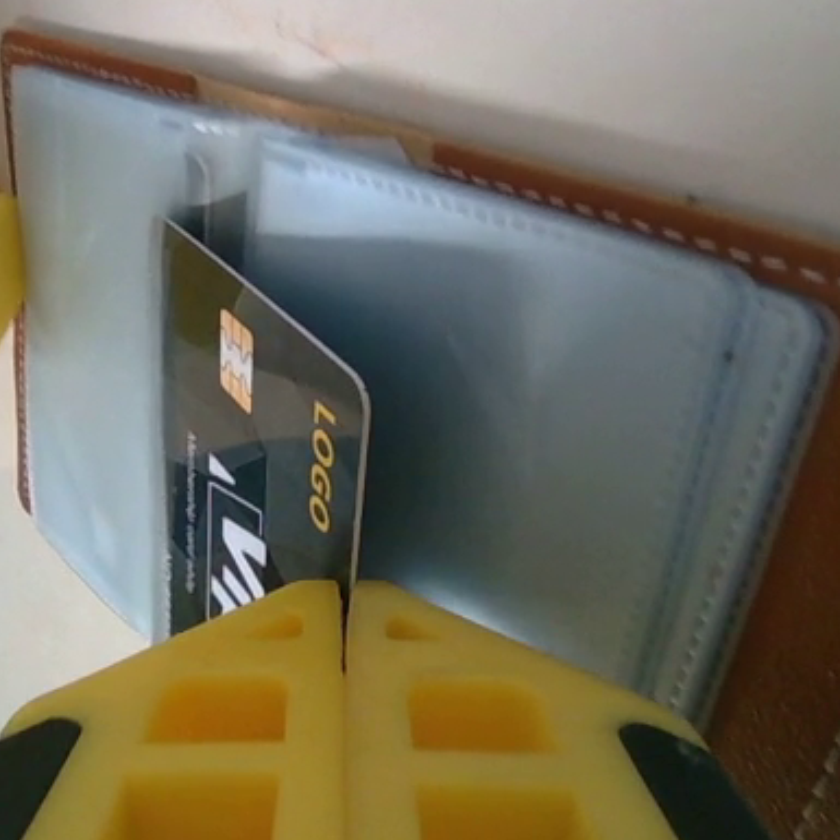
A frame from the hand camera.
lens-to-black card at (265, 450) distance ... 0.107 m
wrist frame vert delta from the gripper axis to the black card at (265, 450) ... 0.009 m up
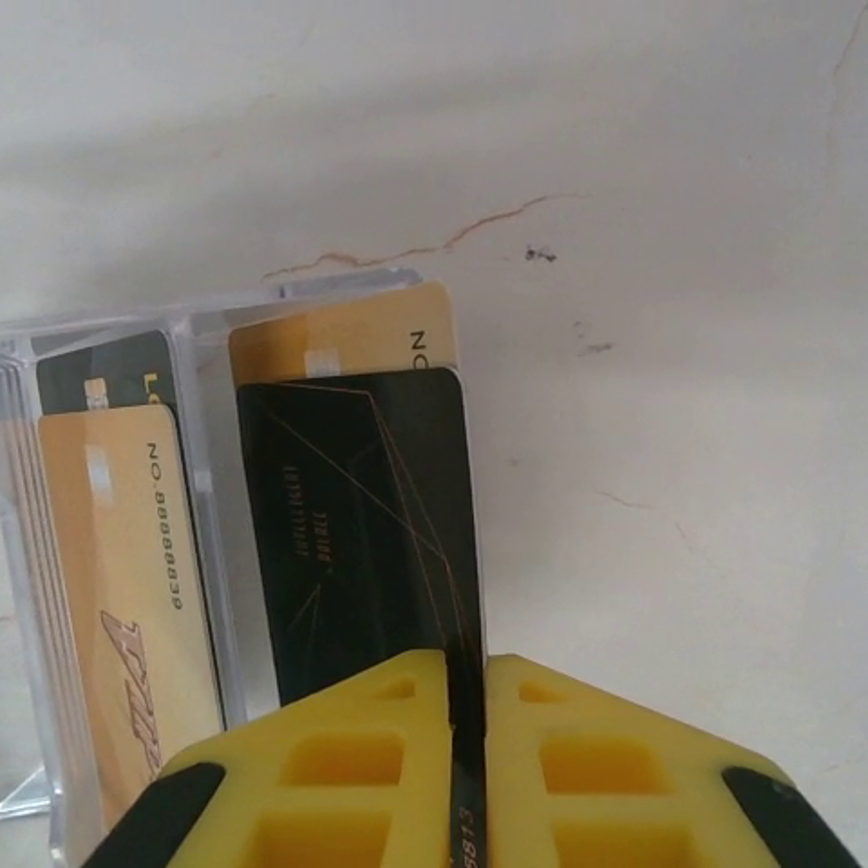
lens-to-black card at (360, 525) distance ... 0.097 m
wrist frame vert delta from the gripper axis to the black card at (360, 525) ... 0.018 m up
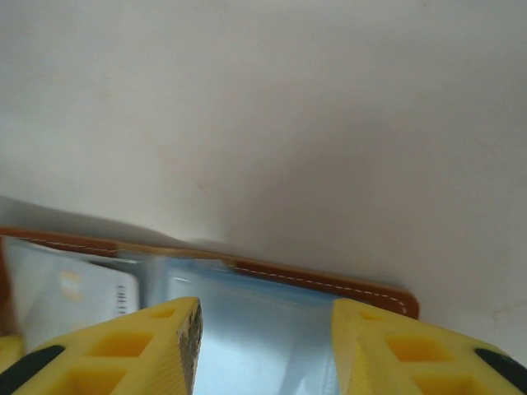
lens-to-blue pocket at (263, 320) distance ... 0.107 m
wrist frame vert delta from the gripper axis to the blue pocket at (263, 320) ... 0.013 m down
